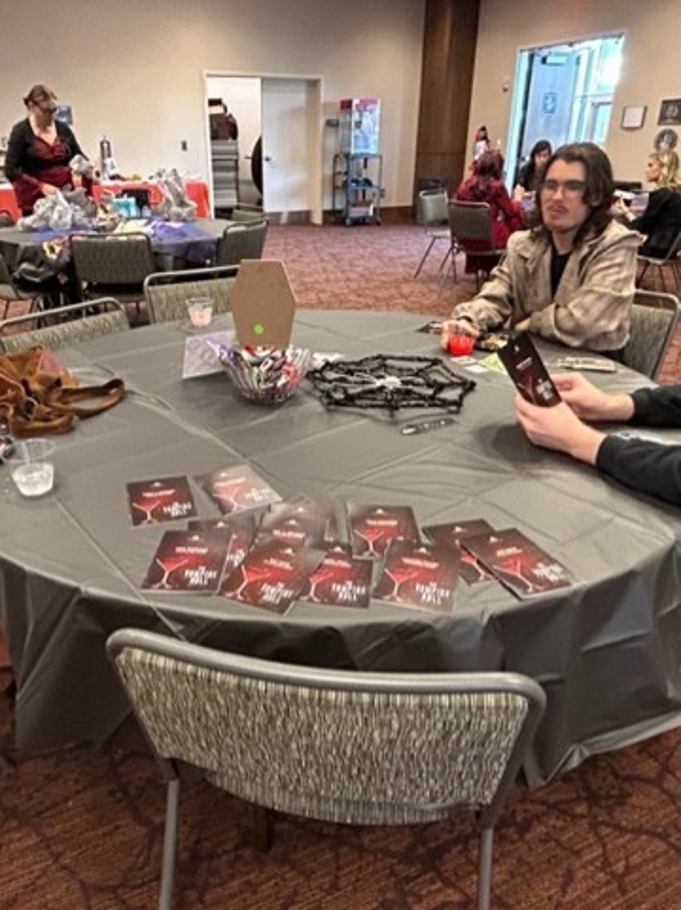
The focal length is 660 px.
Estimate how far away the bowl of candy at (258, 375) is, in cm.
160.1
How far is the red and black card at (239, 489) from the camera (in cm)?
123.8
